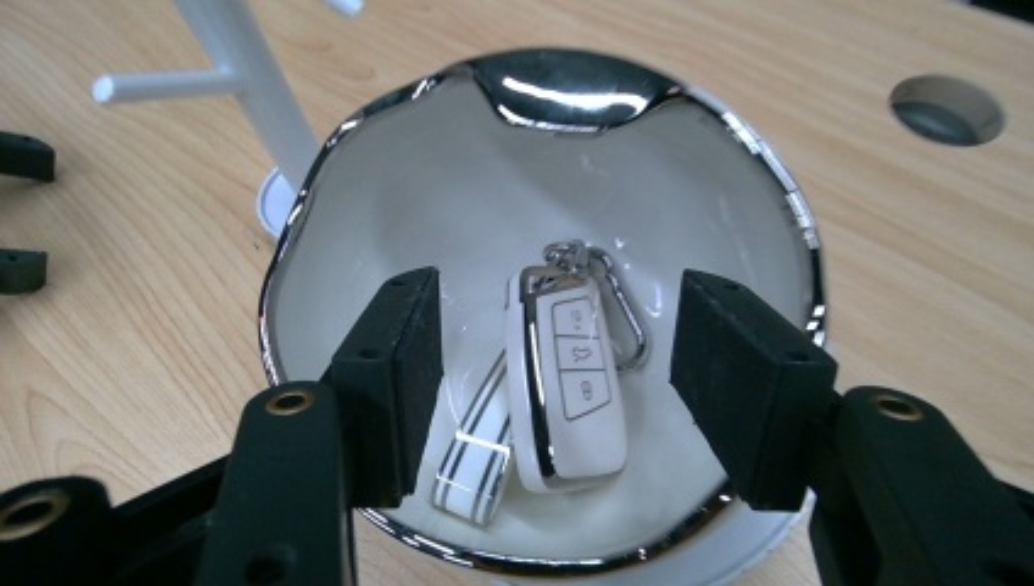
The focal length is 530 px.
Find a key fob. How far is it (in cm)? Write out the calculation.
Location: (562, 372)
Endpoints: (548, 267), (576, 487)
Size in pixels = sqrt((576 - 548)**2 + (487 - 267)**2) = 222 px
Actual size ~ 6.5 cm
Distance from the camera = focal length * actual size / size in pixels = 530 * 6.5 / 222 = 15.5 cm
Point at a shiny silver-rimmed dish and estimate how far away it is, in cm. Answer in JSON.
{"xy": [623, 189], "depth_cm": 16.2}
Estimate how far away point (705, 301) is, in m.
0.09
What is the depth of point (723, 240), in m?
0.14
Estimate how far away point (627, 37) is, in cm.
29.9
